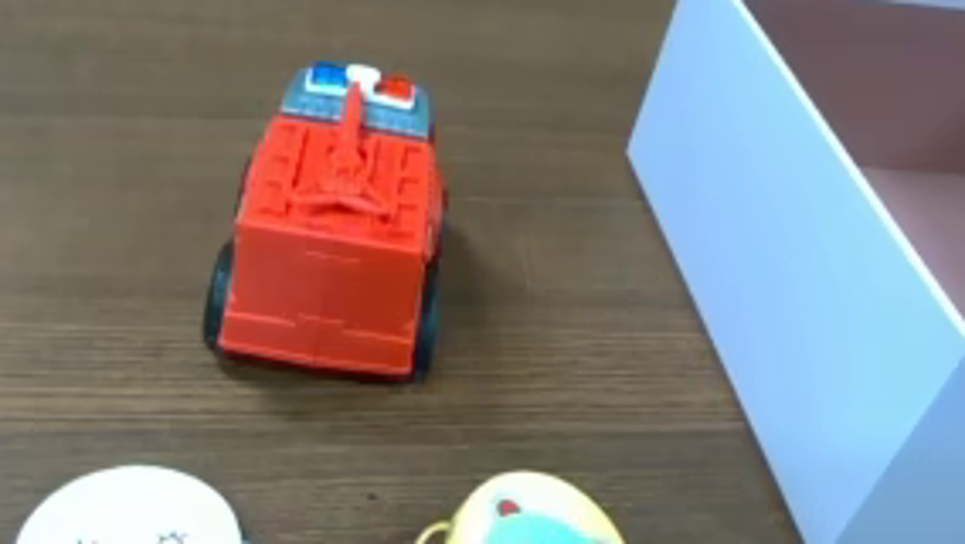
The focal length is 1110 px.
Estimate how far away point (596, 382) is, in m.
0.341
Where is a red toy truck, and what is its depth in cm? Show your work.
Location: (324, 297)
Opposite edges: (315, 365), (358, 65)
Apparent span = √((358 − 315)² + (365 − 65)²) = 303 px
Real span ≈ 8.3 cm
Depth = focal length × real span / apparent span = 1110 × 8.3 / 303 = 30.4 cm
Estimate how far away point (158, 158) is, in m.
0.377
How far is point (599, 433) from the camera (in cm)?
32.5
